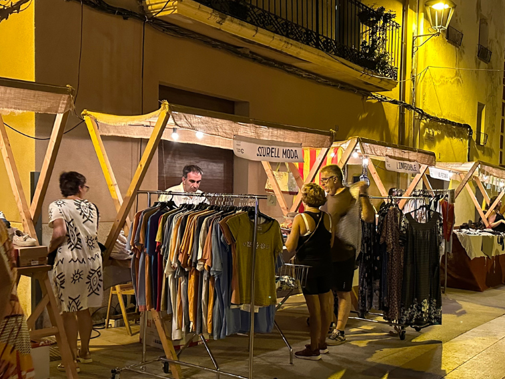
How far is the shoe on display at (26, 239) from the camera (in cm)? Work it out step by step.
Edges: (13, 234), (37, 246)
Actual span ≈ 19.9 cm
Apparent span = √((37 − 13)² + (246 − 234)²) = 27 px
Focal length ≈ 600 px
Distance = focal length × actual span ÷ apparent span = 600 × 19.9 ÷ 27 = 442.2 cm
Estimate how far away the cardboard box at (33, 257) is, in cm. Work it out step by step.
Edges: (14, 255), (47, 253)
Actual span ≈ 23.4 cm
Apparent span = √((47 − 14)² + (255 − 253)²) = 33 px
Distance = focal length × actual span ÷ apparent span = 600 × 23.4 ÷ 33 = 425.5 cm
